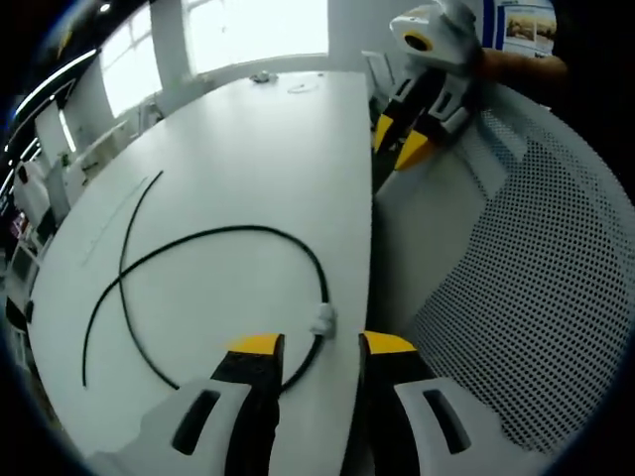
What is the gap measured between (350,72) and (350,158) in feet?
5.125

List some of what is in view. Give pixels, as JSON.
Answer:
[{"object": "small white cable gland", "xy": [323, 318]}]

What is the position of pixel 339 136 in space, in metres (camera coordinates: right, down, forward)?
(0.044, -0.243, 0.448)

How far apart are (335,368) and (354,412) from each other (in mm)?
50

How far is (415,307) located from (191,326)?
245 mm

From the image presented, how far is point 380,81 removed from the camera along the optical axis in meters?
1.092

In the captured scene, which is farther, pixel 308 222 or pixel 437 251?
pixel 308 222

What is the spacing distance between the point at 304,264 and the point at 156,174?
19.09 inches

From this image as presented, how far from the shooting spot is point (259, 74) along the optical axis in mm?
1039

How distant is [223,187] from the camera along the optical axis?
33.6 centimetres

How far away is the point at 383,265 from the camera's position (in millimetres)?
251

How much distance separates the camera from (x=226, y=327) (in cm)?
19.2

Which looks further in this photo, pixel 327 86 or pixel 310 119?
pixel 327 86

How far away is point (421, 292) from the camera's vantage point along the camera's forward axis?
19.5cm

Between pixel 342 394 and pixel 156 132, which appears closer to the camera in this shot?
pixel 342 394

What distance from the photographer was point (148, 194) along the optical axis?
348mm

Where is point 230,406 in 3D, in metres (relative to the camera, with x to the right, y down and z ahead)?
(-0.028, 0.052, 0.045)

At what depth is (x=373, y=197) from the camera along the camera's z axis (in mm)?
322
